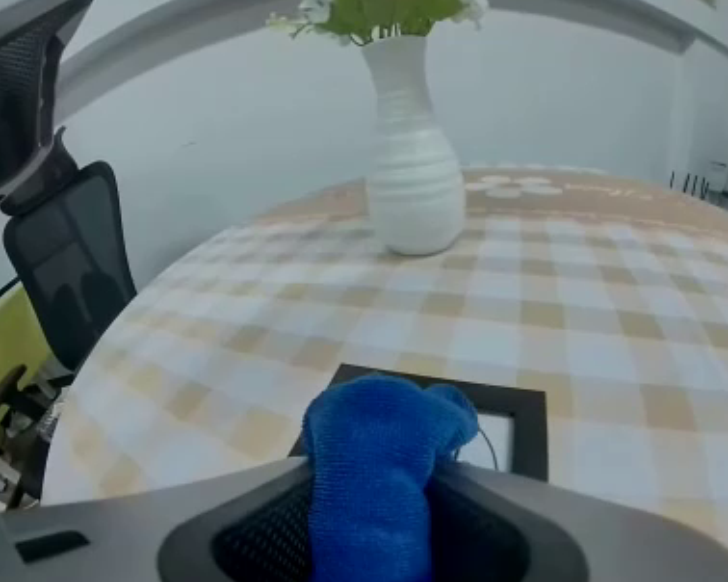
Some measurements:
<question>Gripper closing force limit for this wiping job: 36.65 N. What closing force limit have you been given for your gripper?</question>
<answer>36.65 N</answer>
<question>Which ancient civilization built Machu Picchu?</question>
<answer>The Inca</answer>
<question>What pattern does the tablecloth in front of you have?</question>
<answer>Checked pattern</answer>
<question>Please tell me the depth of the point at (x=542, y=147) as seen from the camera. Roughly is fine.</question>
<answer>117cm</answer>
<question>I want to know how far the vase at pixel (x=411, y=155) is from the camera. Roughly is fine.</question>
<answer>25cm</answer>
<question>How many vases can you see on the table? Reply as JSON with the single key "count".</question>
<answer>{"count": 1}</answer>
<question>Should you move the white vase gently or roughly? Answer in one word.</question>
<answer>Gently</answer>
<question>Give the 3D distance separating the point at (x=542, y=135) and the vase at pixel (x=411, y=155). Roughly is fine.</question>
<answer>133cm</answer>
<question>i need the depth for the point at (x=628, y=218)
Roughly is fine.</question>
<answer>29cm</answer>
